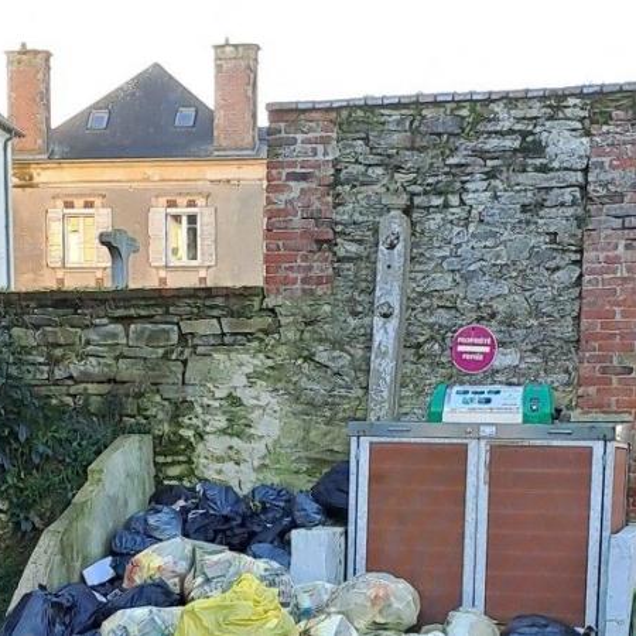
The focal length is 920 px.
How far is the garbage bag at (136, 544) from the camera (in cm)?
529.7
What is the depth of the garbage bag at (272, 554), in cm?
510.9
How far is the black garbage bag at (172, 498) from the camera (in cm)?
579.7
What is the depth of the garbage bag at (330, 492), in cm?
534.8
